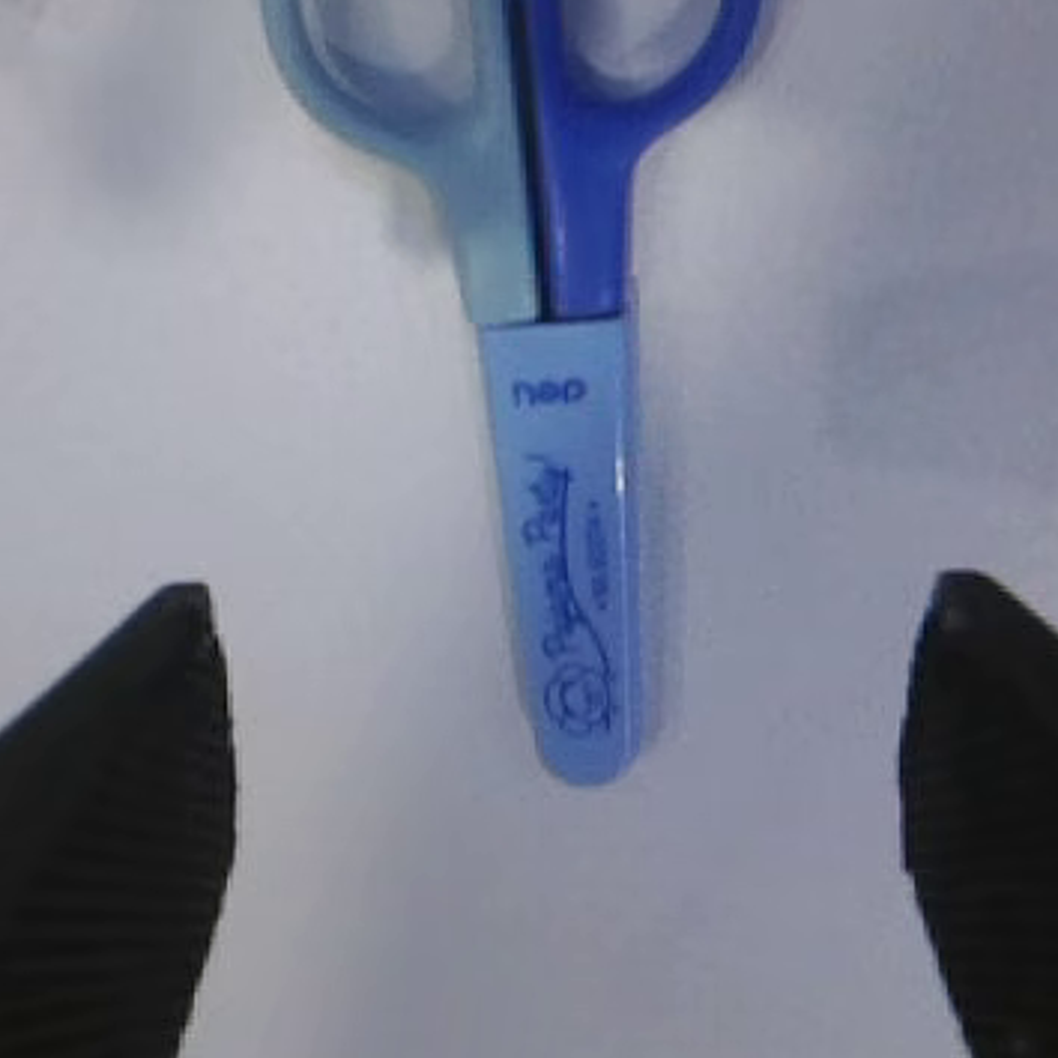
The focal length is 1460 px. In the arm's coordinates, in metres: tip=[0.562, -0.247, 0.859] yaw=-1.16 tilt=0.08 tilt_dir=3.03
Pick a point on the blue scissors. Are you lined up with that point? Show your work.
Blue scissors: pixel (539, 297)
Going straight down, the gripper lands at: (569, 304)
Gap right in the image ≈ -0.004 m
Gap up in the image ≈ 0.001 m
Image right, in the arm's axes = (cos(yaw), sin(yaw)) = (cos(-1.16), sin(-1.16)) = (0.399, -0.917)
Image up, in the arm's axes = (-sin(yaw), cos(yaw)) = (0.917, 0.399)
Move = gap right × image right + gap up × image up = -0.004 × (0.399, -0.917) + 0.001 × (0.917, 0.399) = (-0.001, 0.004) m
Goal = tip + move = (0.562, -0.247) + (-0.001, 0.004) = (0.561, -0.243) m
Distance to move = √((-0.001)² + 0.004²) = 0.004 m
Lined up (within 0.02 m)? 0.004 < 0.02, so yes
